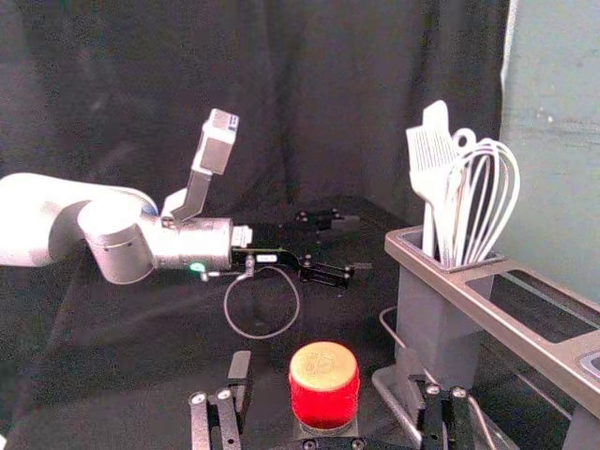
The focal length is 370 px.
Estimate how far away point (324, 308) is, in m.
0.480
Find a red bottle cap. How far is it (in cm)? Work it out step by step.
Position in the image: (323, 384)
Opposite edges: (290, 385), (360, 385)
Apparent span = 360 − 290 = 70 px
Physical span ≈ 3.0 cm
Depth = focal length × physical span / apparent span = 370 × 3.0 / 70 = 15.9 cm
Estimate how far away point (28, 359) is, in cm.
82.6
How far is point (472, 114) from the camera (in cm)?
81.5
